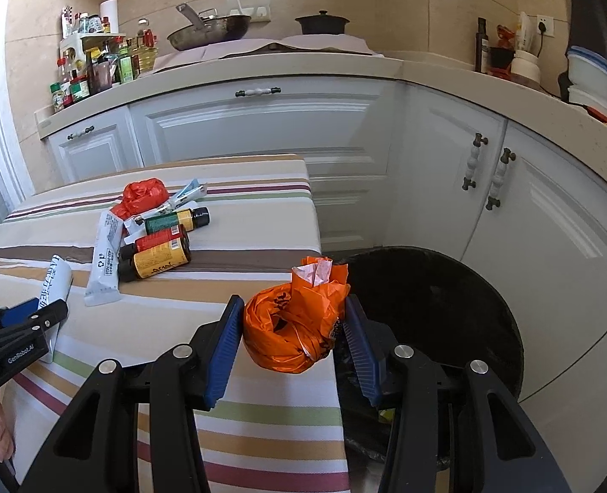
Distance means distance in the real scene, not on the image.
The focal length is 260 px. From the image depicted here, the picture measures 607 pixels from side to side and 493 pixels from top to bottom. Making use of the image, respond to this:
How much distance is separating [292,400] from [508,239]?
436 millimetres

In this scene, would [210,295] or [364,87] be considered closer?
[210,295]

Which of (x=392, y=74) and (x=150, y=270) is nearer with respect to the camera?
(x=150, y=270)

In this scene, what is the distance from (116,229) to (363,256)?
0.950 ft

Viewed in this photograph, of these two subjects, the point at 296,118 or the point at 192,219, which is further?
the point at 296,118

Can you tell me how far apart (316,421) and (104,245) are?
0.233 meters

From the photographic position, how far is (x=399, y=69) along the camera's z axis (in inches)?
22.13

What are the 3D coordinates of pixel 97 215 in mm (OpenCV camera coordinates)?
(-300, -42, 293)

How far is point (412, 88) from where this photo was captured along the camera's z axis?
1.894 feet

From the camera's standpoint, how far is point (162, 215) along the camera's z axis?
23.9 centimetres

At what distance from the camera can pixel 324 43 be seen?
575 millimetres

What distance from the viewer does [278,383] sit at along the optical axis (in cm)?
14.2

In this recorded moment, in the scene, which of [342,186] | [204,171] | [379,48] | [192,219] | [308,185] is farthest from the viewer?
[379,48]

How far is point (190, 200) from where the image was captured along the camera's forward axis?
286 millimetres

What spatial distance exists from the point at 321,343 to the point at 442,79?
582 millimetres

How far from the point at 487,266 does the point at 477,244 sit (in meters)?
0.052

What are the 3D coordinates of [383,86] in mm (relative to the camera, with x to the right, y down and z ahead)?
(227, -443, 606)

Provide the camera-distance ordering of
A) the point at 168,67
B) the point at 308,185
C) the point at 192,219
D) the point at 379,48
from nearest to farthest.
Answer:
the point at 192,219 → the point at 308,185 → the point at 168,67 → the point at 379,48

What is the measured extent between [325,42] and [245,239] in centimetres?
68.1

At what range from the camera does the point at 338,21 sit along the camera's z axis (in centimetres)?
65.5

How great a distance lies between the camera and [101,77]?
0.521m

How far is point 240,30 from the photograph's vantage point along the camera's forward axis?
0.656 m

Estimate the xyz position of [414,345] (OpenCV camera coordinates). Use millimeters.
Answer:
(174, 155, 363)
